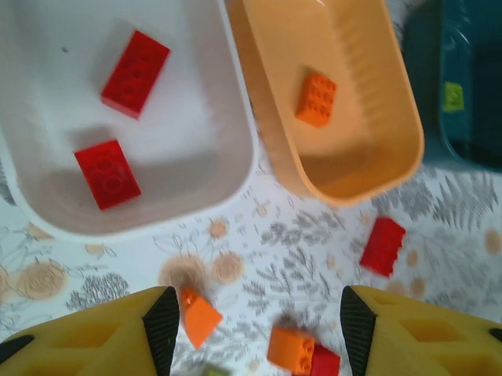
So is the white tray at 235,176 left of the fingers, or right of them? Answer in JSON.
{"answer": "left"}
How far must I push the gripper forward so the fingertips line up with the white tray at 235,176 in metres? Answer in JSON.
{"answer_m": 0.159}
